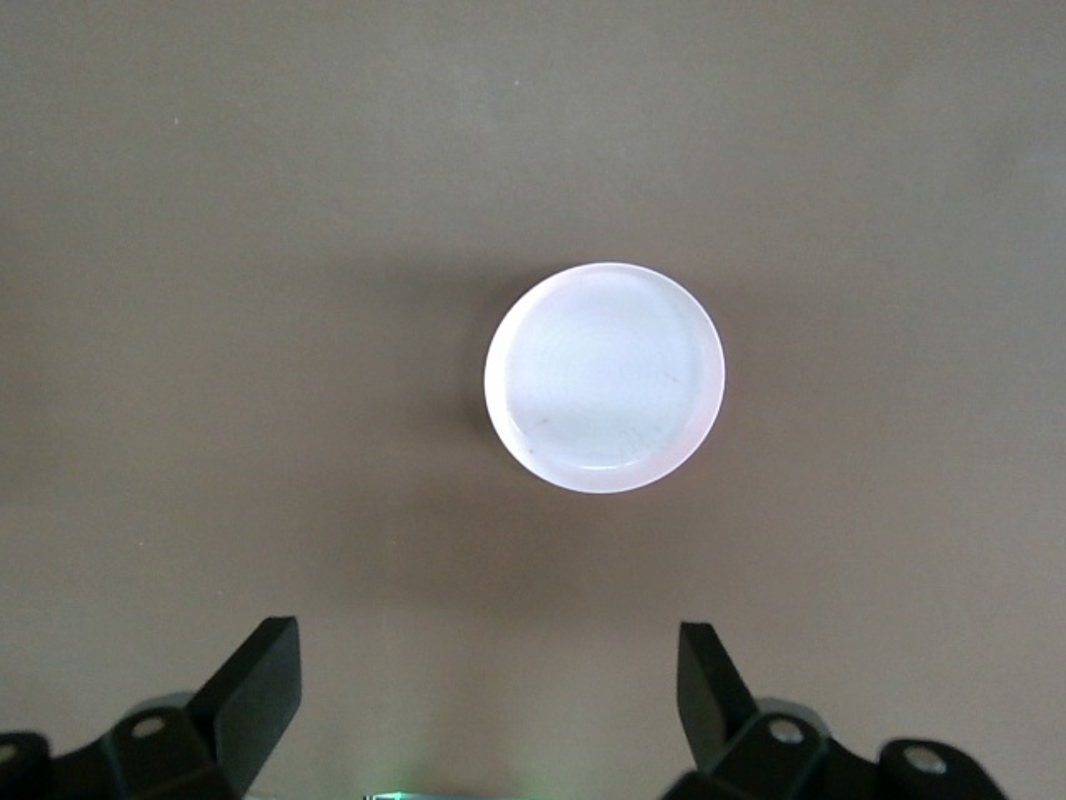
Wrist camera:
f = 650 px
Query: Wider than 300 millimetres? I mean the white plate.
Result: no
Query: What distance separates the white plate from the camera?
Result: 511 millimetres
